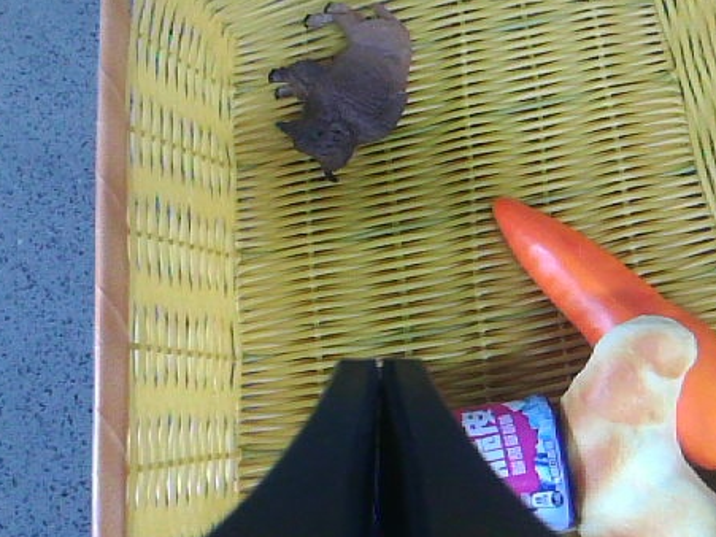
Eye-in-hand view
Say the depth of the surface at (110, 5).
The camera is 31 cm from the surface at (110, 5).
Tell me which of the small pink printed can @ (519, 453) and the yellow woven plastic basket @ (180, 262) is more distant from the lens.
It would be the yellow woven plastic basket.
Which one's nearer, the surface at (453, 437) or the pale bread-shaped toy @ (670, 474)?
That's the surface at (453, 437).
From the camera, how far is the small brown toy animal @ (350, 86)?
Maybe 35 cm.
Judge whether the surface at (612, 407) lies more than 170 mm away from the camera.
Yes
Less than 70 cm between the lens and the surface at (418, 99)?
Yes
